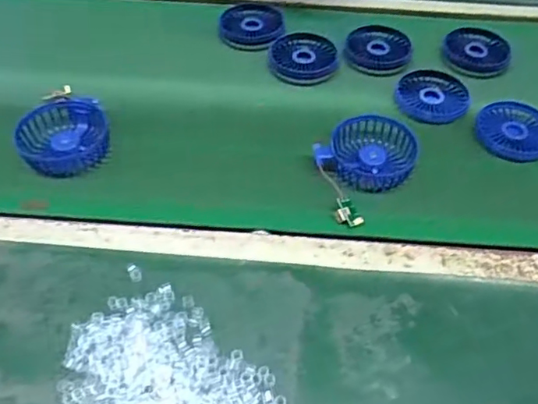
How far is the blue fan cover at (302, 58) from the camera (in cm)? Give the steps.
Edges: (268, 58), (338, 59)
Real size ≈ 9.0 cm
Size in the image = √((338 - 268)² + (59 - 58)²) = 70 px
Focal length ≈ 560 px
Distance from the camera = focal length × real size / size in the image = 560 × 9.0 / 70 = 72.0 cm
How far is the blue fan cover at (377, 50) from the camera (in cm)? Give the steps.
Edges: (343, 50), (412, 50)
Real size ≈ 9.0 cm
Size in the image = 412 - 343 = 69 px
Distance from the camera = focal length × real size / size in the image = 560 × 9.0 / 69 = 73.0 cm
